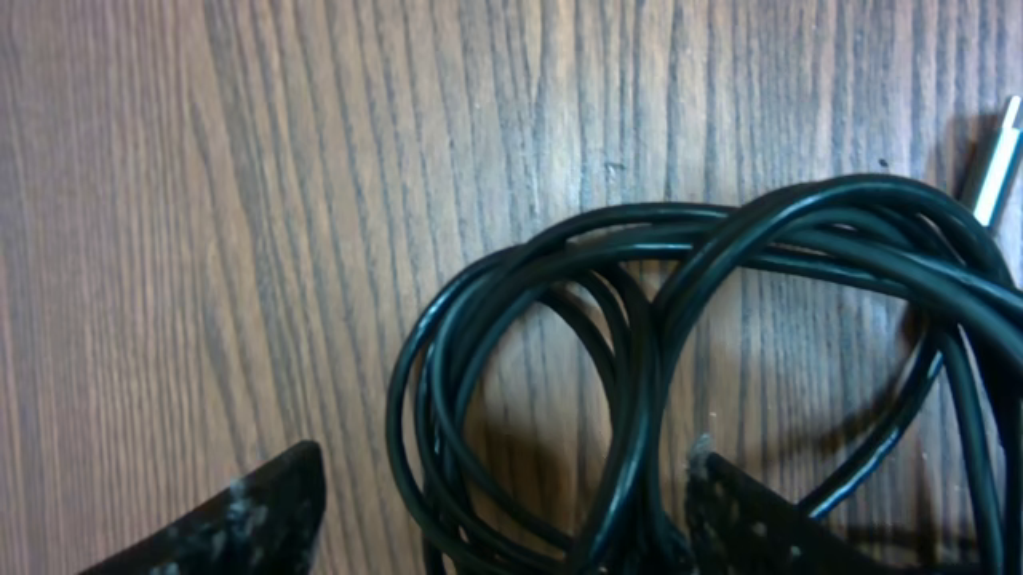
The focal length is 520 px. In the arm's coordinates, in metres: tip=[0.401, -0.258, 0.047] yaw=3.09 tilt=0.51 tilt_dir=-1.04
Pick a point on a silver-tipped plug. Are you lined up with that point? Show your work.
Silver-tipped plug: at (999, 152)
Spot straight below the gripper: (565, 403)
Error right in the picture ≈ 0.095 m
Error up in the picture ≈ 0.064 m
Picture right, in the arm's axes = (cos(yaw), sin(yaw)) = (cos(3.09), sin(3.09)) = (-0.999, 0.052)
Picture up, in the arm's axes = (-sin(yaw), cos(yaw)) = (-0.052, -0.999)
Move = error right * picture right + error up * picture up = 0.095 * (-0.999, 0.052) + 0.064 * (-0.052, -0.999) = (-0.098, -0.059) m
Target = tip + move = (0.401, -0.258) + (-0.098, -0.059) = (0.303, -0.317) m
Distance to move = sqrt((-0.098)^2 + (-0.059)^2) = 0.114 m
Lined up (within 0.02 m)? 0.114 >= 0.02, so no
